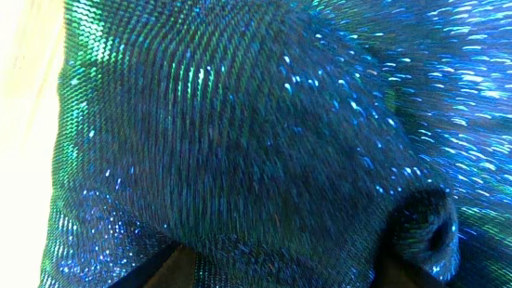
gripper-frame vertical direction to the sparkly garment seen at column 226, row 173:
up
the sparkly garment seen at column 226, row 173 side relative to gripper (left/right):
left
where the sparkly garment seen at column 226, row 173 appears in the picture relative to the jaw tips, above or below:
above
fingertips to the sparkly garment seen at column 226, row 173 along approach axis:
5 millimetres
